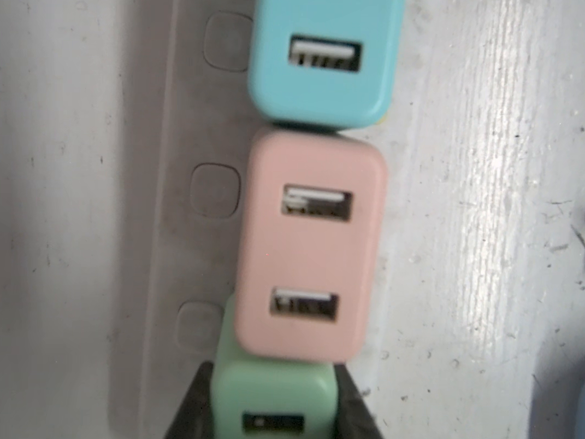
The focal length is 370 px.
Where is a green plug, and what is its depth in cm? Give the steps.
Location: (275, 399)
Opposite edges: (211, 400), (338, 402)
Size in the image = sqrt((338 - 211)^2 + (402 - 400)^2) = 127 px
Physical size: about 2.5 cm
Depth = focal length * physical size / size in the image = 370 * 2.5 / 127 = 7.3 cm
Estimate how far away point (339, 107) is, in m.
0.065
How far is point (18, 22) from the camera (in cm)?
13.8
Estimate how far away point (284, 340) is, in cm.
7.0
